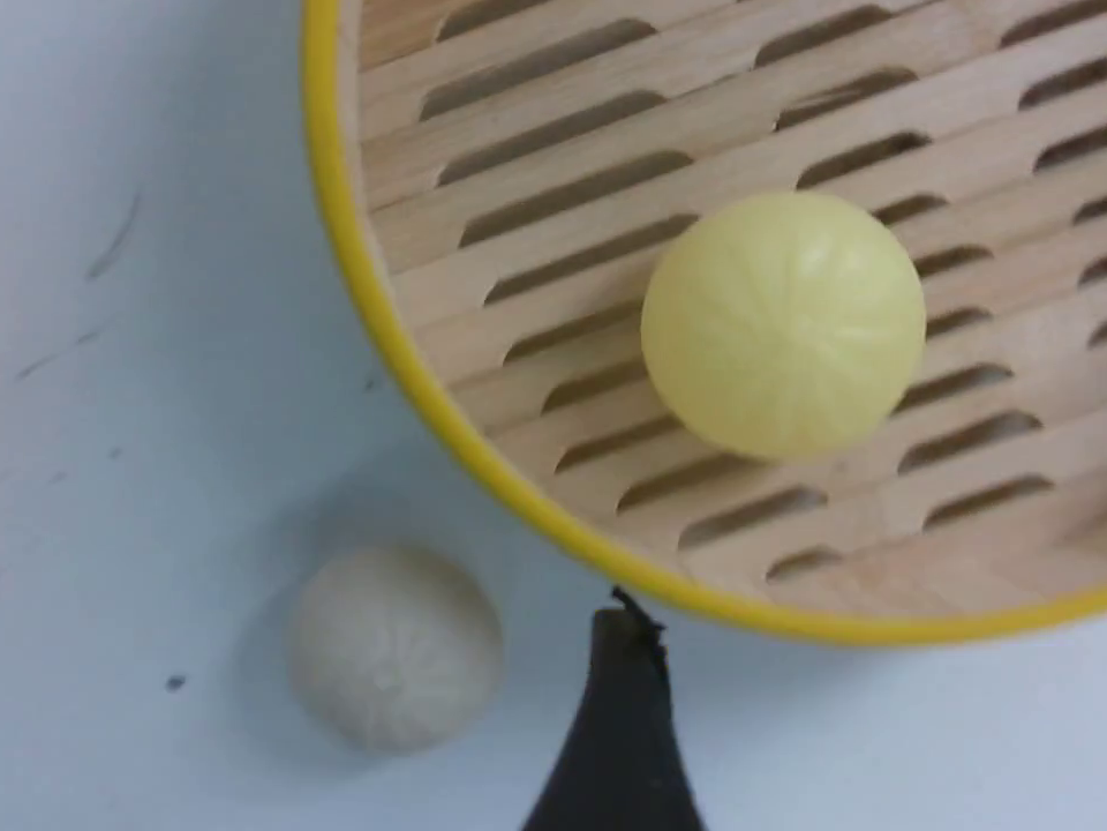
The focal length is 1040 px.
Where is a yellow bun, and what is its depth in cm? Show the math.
Position in the image: (782, 313)
Opposite edges: (641, 326), (925, 326)
Apparent size = 925 - 641 = 284 px
Actual size: about 5.3 cm
Depth = focal length * actual size / apparent size = 1040 * 5.3 / 284 = 19.4 cm
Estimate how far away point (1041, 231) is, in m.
0.223
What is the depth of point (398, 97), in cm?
21.8
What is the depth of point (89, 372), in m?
0.255
